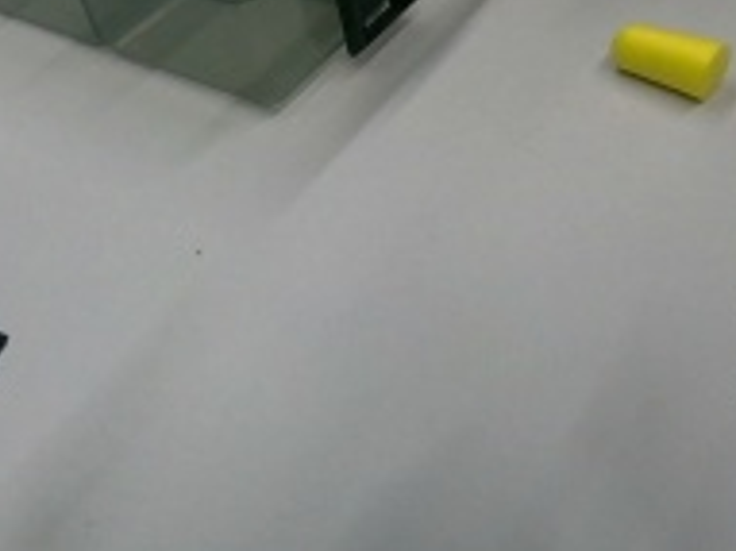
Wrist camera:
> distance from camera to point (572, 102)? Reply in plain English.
Point (572, 102) sits 0.195 m from the camera.
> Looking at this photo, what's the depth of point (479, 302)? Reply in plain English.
Point (479, 302) is at a depth of 0.161 m.
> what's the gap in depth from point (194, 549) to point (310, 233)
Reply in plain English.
Point (310, 233) is farther from the camera than point (194, 549) by 0.043 m.
